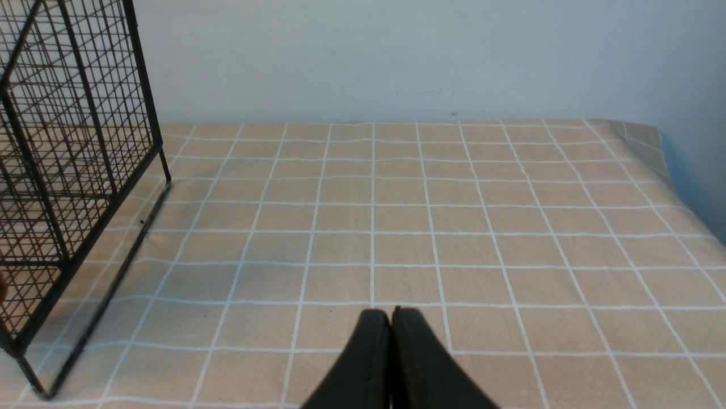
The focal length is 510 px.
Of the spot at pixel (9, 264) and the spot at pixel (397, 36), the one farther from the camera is the spot at pixel (397, 36).
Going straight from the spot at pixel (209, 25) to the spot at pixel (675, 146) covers 58.7 centimetres.
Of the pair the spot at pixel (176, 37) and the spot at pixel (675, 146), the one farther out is the spot at pixel (675, 146).
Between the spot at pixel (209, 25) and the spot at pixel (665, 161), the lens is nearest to the spot at pixel (209, 25).
